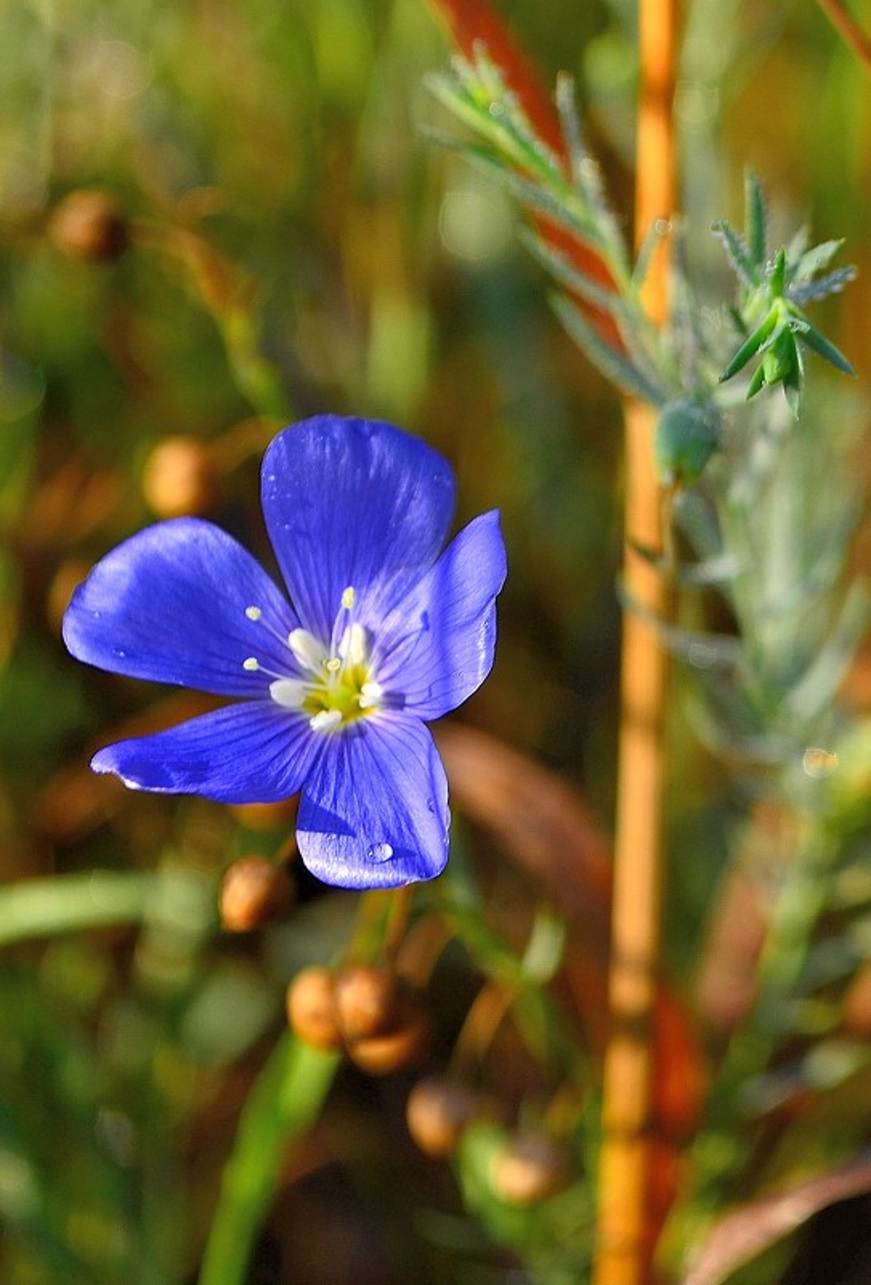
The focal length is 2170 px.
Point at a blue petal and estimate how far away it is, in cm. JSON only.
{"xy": [182, 612], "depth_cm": 13.8}
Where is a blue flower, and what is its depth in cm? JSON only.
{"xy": [311, 647], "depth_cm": 14.6}
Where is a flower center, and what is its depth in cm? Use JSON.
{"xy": [328, 672], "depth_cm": 14.6}
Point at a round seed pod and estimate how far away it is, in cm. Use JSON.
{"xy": [440, 1114], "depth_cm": 14.3}
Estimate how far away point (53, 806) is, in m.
0.184
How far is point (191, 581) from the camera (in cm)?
13.8
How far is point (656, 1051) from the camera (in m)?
0.150
